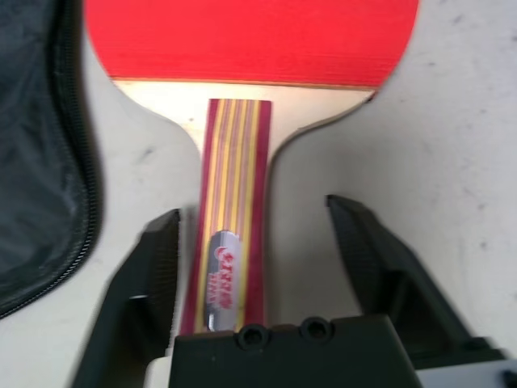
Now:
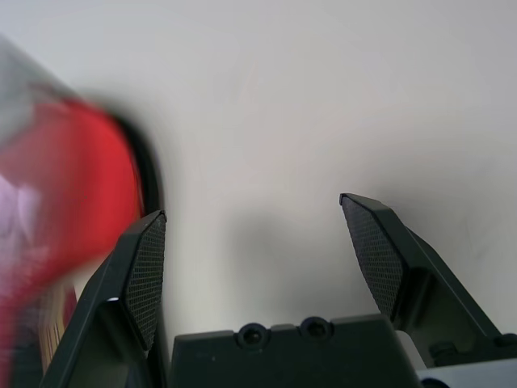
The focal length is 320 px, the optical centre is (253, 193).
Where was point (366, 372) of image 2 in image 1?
on the gripper
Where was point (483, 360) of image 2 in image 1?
on the gripper
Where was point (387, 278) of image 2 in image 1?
on the gripper
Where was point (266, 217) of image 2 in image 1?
out of view
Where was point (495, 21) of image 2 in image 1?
out of view
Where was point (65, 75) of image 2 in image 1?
out of view
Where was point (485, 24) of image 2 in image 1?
out of view
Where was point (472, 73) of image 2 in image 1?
out of view
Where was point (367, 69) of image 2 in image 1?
out of view
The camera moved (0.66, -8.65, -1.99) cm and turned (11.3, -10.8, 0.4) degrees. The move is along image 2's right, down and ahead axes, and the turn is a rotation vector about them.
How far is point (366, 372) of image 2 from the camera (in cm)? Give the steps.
In image 1: it moves with the camera, so can't triangulate
Depth ≈ 5.5 cm
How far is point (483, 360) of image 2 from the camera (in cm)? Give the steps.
In image 1: it moves with the camera, so can't triangulate
Depth ≈ 6.1 cm
